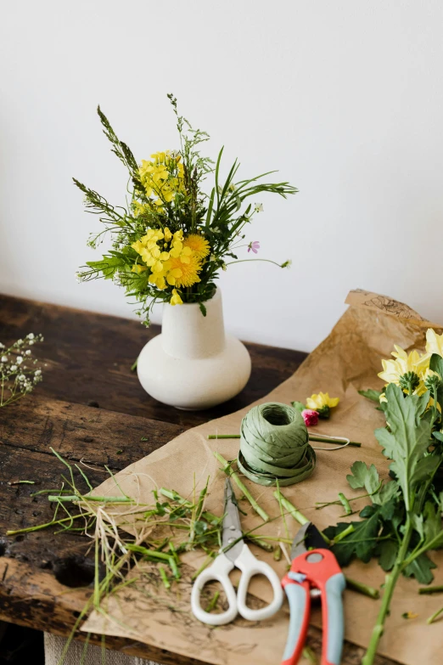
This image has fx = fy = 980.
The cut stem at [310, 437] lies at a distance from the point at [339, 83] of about 41.4 centimeters.
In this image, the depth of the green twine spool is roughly 96.2 centimeters.
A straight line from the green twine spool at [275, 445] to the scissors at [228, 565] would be 13.6 centimeters long.
